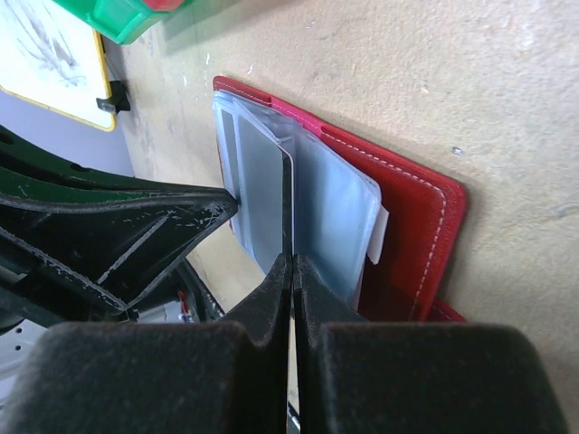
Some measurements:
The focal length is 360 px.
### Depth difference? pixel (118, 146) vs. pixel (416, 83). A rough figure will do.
My estimate is 56 centimetres.

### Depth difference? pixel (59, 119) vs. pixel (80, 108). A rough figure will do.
My estimate is 12 centimetres.

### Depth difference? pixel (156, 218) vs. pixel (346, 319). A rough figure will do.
My estimate is 9 centimetres.

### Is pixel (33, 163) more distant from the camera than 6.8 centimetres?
Yep

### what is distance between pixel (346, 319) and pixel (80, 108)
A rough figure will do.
approx 53 centimetres

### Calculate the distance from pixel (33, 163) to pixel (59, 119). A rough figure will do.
Around 53 centimetres.

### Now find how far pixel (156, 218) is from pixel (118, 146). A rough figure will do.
Around 57 centimetres.

